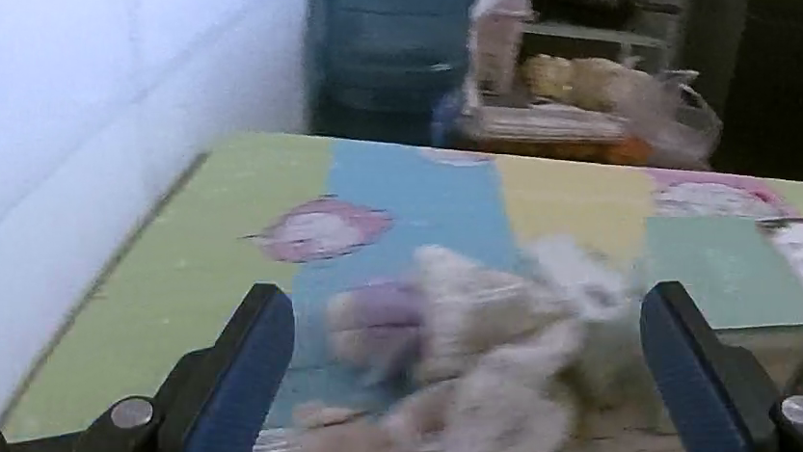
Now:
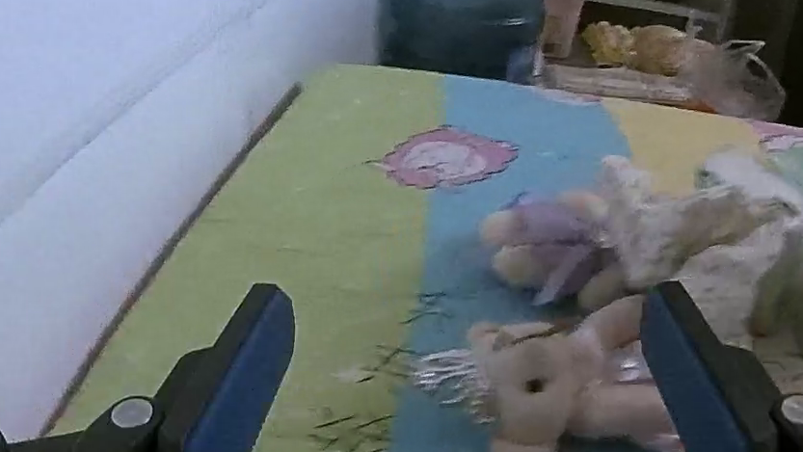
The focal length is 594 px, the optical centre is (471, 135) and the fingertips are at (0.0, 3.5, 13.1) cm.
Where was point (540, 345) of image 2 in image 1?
[341, 431]
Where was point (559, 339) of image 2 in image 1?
[363, 425]
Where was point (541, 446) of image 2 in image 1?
out of view
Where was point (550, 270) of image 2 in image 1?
[378, 353]
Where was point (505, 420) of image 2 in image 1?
out of view
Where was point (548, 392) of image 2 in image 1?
out of view
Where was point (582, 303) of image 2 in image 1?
[410, 382]
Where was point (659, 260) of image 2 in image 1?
[454, 355]
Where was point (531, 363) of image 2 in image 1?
[333, 447]
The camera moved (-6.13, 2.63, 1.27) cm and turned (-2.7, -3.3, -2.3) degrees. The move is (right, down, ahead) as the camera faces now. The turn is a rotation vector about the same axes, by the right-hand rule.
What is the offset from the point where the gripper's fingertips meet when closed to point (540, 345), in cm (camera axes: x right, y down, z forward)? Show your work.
Match in image 1: (341, 431)
Lens distortion: too large to triangulate
Estimated depth ≈ 18.2 cm
Right of the camera ≈ 2.2 cm
Down from the camera ≈ 6.8 cm
Offset = (right, down, depth) - fingertips = (2.2, 6.8, 18.2) - (0.0, 3.5, 13.1) = (2.2, 3.3, 5.1) cm
Between the fingers? no
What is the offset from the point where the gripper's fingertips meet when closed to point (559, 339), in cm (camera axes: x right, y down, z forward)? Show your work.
Match in image 1: (363, 425)
Lens distortion: too large to triangulate
Estimated depth ≈ 18.4 cm
Right of the camera ≈ 2.9 cm
Down from the camera ≈ 6.7 cm
Offset = (right, down, depth) - fingertips = (2.9, 6.7, 18.4) - (0.0, 3.5, 13.1) = (2.9, 3.2, 5.3) cm
Between the fingers? no
